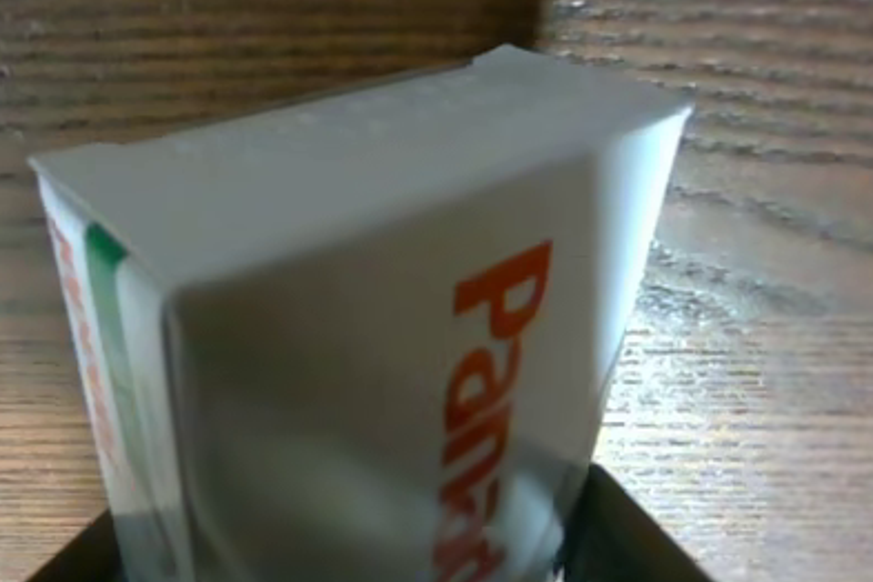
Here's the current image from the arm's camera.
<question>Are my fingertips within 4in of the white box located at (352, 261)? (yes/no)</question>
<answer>yes</answer>
